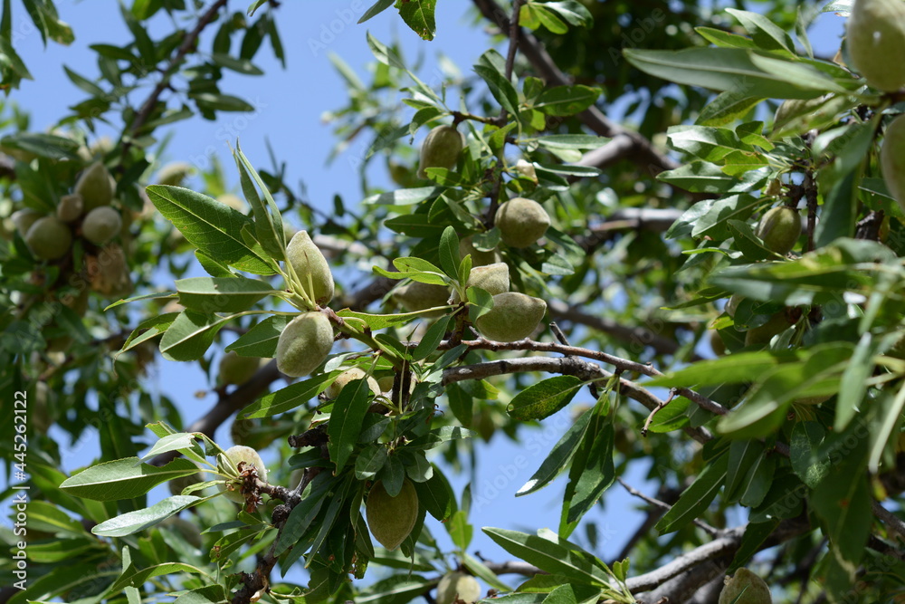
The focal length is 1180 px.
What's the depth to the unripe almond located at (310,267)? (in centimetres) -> 52.2
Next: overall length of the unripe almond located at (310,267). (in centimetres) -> 3.4
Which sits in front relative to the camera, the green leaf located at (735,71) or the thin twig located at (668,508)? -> green leaf
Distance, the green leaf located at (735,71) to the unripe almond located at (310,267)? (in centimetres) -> 20.1
